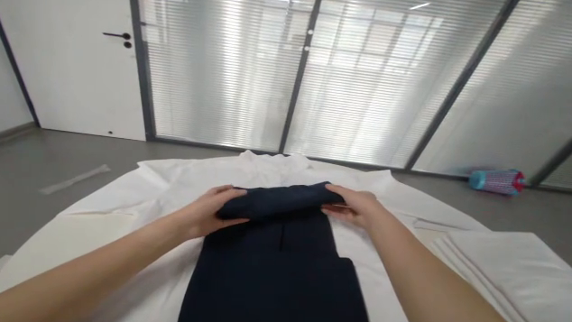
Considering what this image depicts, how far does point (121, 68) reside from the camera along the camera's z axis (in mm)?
1971

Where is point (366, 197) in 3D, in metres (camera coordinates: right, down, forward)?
(0.124, 0.077, 0.451)

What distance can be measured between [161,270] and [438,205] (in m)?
0.595

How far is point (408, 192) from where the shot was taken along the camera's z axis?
2.289 feet

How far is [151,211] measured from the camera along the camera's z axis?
1.595 feet

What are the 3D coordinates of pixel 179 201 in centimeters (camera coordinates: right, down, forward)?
(-20.1, 10.0, 52.0)

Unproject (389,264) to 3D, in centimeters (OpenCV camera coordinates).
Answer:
(12.4, 16.5, 34.4)

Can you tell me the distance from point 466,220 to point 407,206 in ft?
0.405

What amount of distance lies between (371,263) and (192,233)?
273 mm

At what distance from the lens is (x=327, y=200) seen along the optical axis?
0.514 meters

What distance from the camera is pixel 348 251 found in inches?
17.90

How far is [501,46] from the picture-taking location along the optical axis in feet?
9.700

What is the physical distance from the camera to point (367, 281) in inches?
15.66

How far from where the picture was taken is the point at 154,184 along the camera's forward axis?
0.557 metres

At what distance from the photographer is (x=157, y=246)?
33.1 centimetres
